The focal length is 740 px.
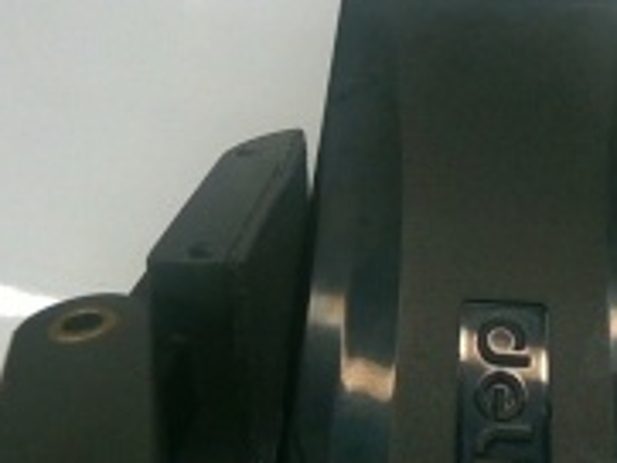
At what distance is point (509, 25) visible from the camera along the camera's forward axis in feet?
0.323

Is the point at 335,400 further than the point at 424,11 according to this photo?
No

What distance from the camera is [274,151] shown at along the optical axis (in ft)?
0.316

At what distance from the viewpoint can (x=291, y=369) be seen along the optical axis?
84 mm

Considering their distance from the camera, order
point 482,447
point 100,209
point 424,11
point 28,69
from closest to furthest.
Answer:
point 482,447
point 424,11
point 100,209
point 28,69

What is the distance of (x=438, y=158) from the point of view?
0.090 metres

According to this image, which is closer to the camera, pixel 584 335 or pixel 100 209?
pixel 584 335

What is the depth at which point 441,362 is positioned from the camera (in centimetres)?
7.9

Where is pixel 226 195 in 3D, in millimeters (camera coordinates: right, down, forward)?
(-9, -4, 86)

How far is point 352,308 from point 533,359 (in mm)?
21

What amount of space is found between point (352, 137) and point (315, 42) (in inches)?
3.73

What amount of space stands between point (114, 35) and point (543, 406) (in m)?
0.155

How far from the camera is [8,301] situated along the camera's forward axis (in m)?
0.164

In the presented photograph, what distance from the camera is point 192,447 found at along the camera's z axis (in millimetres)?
80

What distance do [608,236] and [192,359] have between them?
0.048 meters

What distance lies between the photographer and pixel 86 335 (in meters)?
0.072

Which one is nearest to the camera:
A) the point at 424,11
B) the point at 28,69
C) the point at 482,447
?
the point at 482,447

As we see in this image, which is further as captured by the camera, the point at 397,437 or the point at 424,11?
the point at 424,11

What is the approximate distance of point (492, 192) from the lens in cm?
8.7

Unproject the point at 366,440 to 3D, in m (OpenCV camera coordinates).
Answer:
(0.006, 0.021, 0.077)

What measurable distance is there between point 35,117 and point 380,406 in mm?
137

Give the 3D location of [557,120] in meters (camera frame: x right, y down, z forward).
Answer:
(0.032, -0.014, 0.090)
